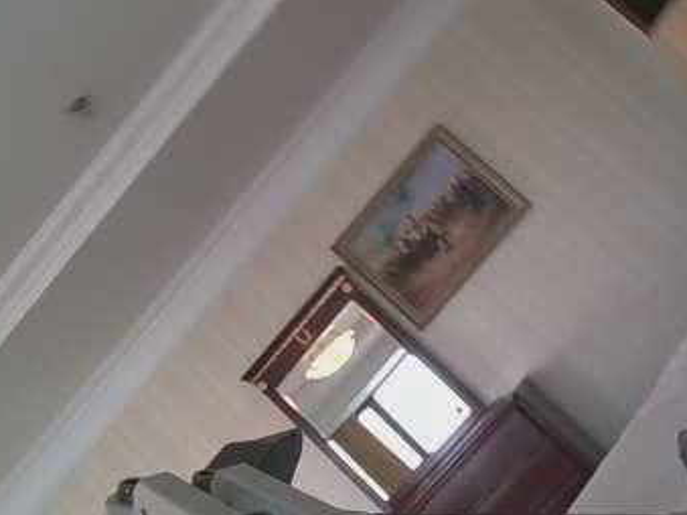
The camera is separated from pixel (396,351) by 375 cm.
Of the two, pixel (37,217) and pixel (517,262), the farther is pixel (517,262).
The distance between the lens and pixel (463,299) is 368 cm.
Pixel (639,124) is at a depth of 346 cm.
